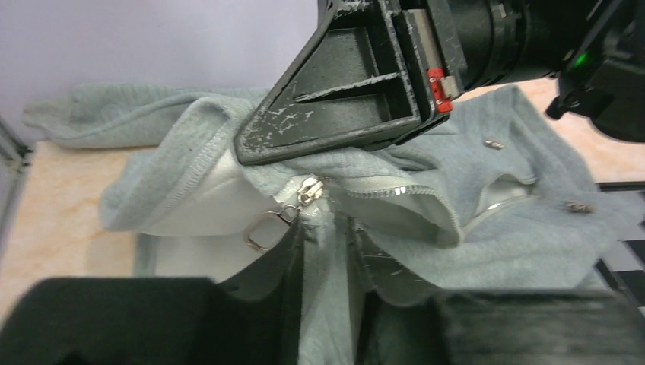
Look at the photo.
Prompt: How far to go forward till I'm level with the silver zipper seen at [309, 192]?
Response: 0.7 cm

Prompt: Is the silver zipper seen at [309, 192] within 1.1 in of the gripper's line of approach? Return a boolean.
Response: True

